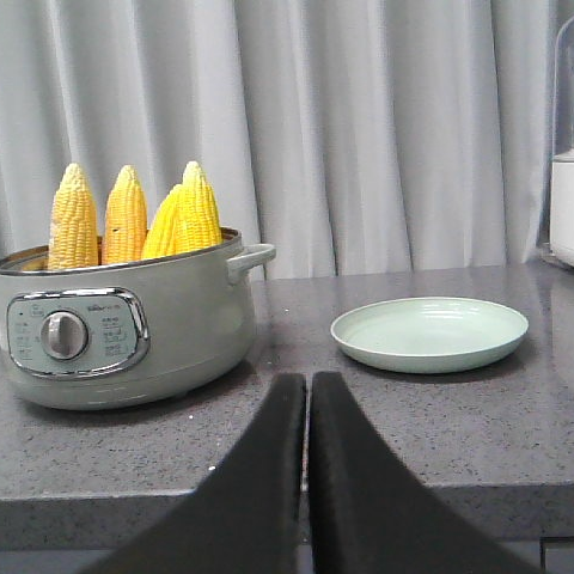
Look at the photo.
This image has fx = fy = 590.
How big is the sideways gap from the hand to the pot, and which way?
Left by 13.7 centimeters
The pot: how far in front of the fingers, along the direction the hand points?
33.9 centimeters
